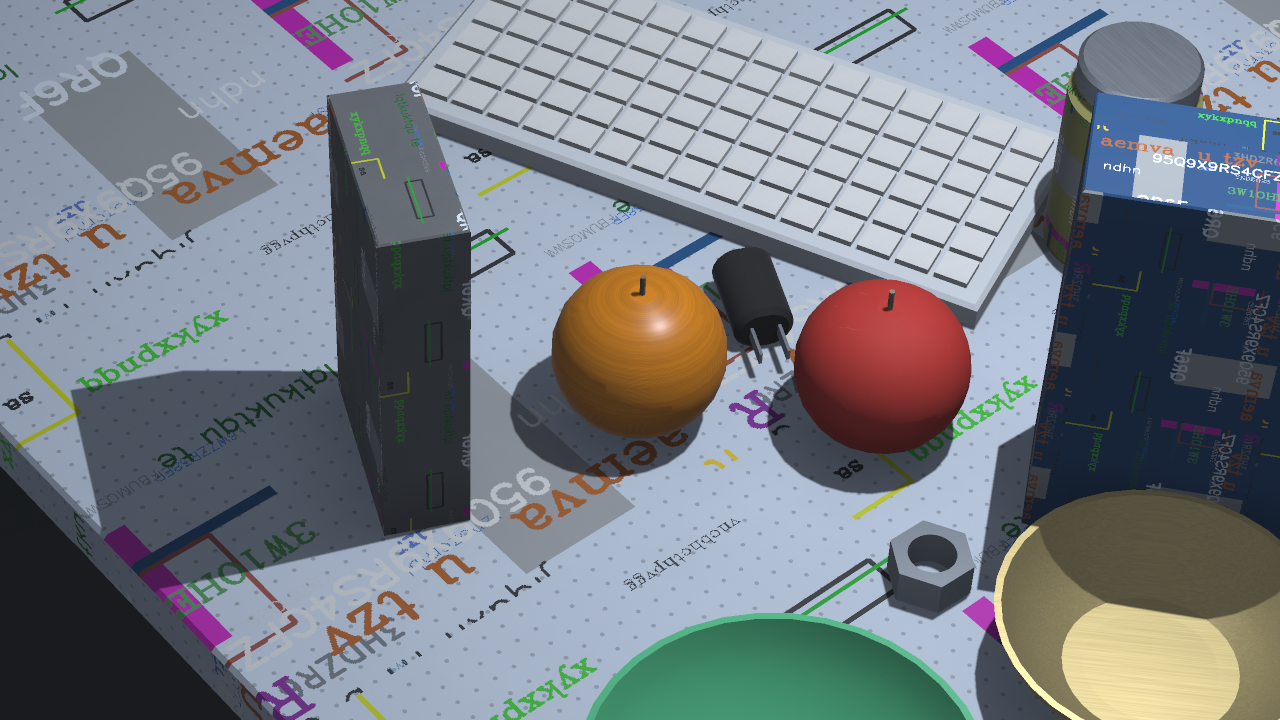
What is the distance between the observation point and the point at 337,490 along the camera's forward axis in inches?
55.05

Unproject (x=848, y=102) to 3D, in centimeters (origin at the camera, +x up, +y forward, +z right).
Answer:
(12.3, 155.9, 9.9)

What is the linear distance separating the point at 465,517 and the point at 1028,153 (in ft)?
1.117

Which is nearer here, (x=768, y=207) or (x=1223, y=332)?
(x=1223, y=332)

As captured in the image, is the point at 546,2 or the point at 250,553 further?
the point at 546,2

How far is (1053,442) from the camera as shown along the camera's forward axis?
1.360 meters

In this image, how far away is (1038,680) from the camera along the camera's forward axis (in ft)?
4.324

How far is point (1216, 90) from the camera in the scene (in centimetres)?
160.2

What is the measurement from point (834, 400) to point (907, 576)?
0.084 metres

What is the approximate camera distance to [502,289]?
1.487m

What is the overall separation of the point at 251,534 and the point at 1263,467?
0.423 m

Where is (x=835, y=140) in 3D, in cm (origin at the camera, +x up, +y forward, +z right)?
(10.3, 154.0, 9.2)

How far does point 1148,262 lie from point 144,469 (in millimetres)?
437

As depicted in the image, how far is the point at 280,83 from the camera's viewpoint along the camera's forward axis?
1.579 m

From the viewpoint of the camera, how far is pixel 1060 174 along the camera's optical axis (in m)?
1.478

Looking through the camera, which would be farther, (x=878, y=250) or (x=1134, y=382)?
(x=878, y=250)

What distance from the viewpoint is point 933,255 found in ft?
4.883
